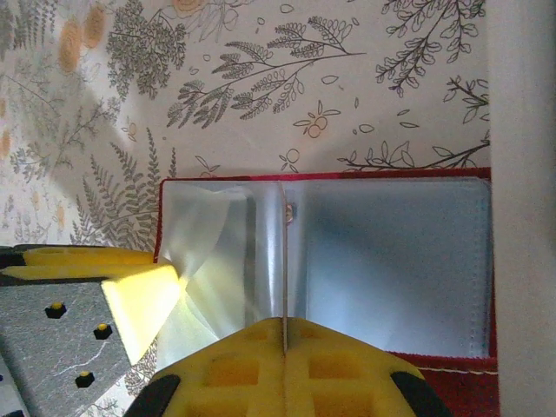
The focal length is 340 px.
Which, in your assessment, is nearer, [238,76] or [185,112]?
[238,76]

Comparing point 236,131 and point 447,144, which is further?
point 236,131

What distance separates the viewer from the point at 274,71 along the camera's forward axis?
0.136 metres

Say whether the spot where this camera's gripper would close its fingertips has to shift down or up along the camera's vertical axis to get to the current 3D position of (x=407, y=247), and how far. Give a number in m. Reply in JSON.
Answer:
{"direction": "up", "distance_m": 0.024}

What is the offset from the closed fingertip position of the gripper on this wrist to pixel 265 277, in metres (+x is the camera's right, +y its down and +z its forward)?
(-0.007, -0.008, 0.041)

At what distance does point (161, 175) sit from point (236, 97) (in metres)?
0.066

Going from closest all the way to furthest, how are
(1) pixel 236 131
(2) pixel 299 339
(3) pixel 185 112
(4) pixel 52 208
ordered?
(2) pixel 299 339
(1) pixel 236 131
(3) pixel 185 112
(4) pixel 52 208

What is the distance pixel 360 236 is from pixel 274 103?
2.55 inches

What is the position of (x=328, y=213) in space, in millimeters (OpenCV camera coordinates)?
(17, 2, 117)

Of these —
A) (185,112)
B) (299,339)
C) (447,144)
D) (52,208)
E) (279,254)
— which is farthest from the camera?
(52,208)

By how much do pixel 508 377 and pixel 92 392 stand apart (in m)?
0.130

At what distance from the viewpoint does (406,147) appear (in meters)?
0.106

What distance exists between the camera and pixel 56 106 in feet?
0.894

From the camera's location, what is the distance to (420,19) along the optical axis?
0.334 ft

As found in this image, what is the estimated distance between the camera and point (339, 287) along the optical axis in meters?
0.115

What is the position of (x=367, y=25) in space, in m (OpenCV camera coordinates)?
(0.029, -0.061, 0.112)

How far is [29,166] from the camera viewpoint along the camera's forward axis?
31.5cm

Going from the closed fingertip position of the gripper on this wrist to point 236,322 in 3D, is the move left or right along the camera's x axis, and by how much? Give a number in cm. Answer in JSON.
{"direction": "left", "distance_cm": 2.0}

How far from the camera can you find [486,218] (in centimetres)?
8.7

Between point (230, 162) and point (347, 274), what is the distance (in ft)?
0.241

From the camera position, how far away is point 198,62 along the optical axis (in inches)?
6.48

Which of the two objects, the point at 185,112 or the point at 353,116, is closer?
the point at 353,116

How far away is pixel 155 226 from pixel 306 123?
0.111 m

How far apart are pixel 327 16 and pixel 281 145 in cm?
4.9

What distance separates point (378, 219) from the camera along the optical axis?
106 mm

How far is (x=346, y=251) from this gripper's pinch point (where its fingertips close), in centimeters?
3.6

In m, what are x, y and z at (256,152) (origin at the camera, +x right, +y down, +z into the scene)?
(-0.010, -0.023, 0.143)
